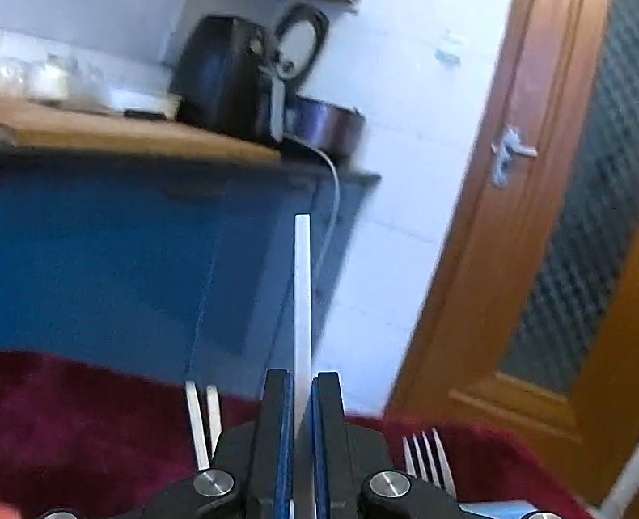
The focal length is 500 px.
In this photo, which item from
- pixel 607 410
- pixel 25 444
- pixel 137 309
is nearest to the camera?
pixel 25 444

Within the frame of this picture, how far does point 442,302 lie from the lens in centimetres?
150.2

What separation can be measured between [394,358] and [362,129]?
2.422 feet

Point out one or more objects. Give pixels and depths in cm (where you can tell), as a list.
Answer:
- thin chopstick (302, 349)
- metal fork (429, 462): 24.0 cm
- red floral blanket (60, 430): 34.6 cm

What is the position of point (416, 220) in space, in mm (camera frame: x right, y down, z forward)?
(299, -121, 1526)

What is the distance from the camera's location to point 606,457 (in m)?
1.352

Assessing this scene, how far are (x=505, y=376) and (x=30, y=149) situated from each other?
4.718 ft

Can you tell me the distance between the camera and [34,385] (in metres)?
0.384

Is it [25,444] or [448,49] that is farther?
[448,49]

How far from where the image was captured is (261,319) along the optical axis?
1.182m

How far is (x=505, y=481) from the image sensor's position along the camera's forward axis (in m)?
0.454

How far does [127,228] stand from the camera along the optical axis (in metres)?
0.653

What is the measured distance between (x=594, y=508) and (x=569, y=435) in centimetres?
32.5

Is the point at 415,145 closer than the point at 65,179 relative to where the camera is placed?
No

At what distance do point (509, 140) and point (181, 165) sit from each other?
101.8 cm

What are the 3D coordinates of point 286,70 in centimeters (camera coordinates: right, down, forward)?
(-9.9, -58.4, 146.7)

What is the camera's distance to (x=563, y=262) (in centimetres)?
136.0

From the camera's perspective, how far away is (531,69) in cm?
130.8
